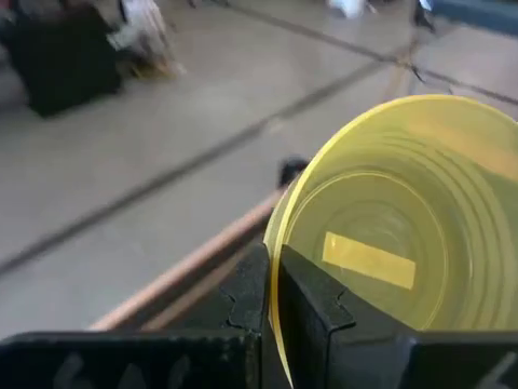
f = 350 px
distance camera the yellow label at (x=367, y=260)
156 millimeters
